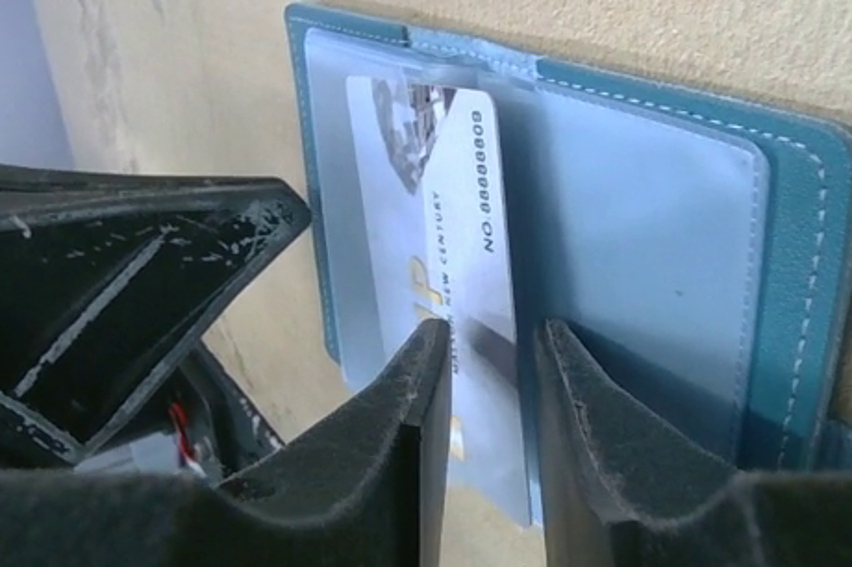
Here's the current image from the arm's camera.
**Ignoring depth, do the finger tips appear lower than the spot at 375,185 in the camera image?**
yes

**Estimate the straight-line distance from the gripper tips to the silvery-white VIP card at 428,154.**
approximately 35 millimetres

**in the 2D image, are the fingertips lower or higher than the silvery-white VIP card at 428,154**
lower

